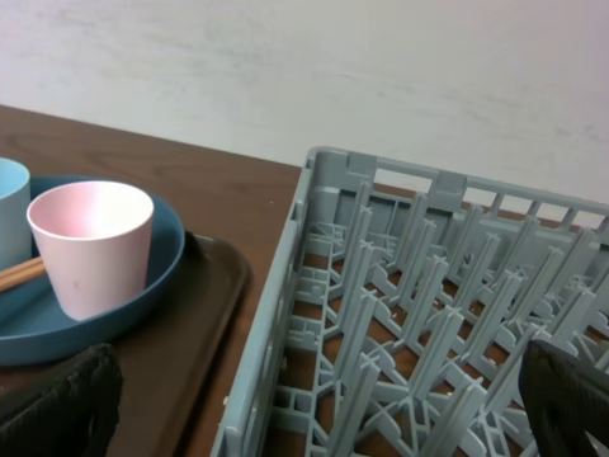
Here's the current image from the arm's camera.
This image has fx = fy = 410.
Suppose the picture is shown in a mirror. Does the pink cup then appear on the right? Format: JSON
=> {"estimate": "yes"}
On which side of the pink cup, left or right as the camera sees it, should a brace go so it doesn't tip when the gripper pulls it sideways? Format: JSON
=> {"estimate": "right"}
